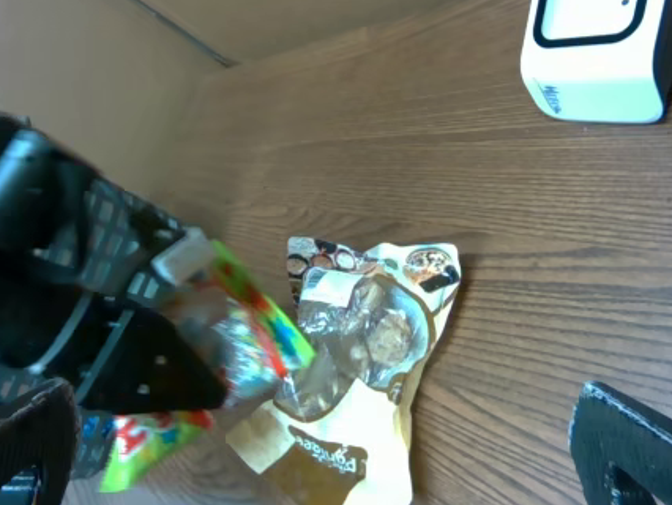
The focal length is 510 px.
Prompt: You're looking through the wrist camera. How would you move to aim straight at the white barcode scanner?
Response: 18.2 cm right / 6.1 cm up

Prompt: Determine the axial distance between the fingertips and the white barcode scanner.
Response: around 27.3 cm

